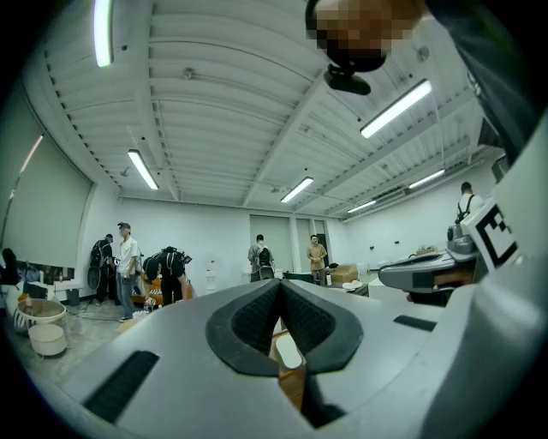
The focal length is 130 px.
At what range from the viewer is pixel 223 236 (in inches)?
134.05

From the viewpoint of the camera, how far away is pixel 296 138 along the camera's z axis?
72.90 inches

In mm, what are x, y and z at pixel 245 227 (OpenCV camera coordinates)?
(-955, 301, 3778)

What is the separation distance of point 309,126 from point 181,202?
11.749ft

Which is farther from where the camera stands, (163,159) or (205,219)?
(205,219)

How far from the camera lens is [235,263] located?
3.331 m

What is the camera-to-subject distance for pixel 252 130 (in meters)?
1.662

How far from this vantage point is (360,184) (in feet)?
10.940

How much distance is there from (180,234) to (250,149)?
2.747 m

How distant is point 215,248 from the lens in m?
3.207

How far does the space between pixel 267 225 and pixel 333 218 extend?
3222 millimetres

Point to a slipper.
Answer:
[288, 351]

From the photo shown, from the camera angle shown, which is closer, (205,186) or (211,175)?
(211,175)

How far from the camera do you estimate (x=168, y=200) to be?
283.8 centimetres

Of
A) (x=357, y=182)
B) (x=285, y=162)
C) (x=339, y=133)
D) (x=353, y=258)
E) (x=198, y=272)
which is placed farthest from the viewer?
(x=353, y=258)

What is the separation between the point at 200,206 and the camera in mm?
3350

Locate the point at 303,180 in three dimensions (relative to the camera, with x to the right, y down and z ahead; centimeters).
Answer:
(52.2, -74.0, 249.8)

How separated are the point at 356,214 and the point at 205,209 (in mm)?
5799
